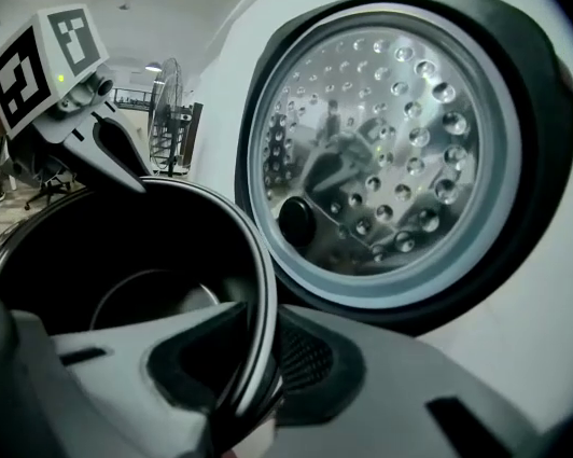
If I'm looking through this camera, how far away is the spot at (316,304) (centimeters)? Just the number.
12.5
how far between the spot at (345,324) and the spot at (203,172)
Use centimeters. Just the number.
132.3
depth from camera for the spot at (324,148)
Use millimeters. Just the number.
119
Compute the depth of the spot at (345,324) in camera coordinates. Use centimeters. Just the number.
7.5
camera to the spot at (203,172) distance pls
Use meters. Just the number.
1.109
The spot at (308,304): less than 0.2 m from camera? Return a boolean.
True
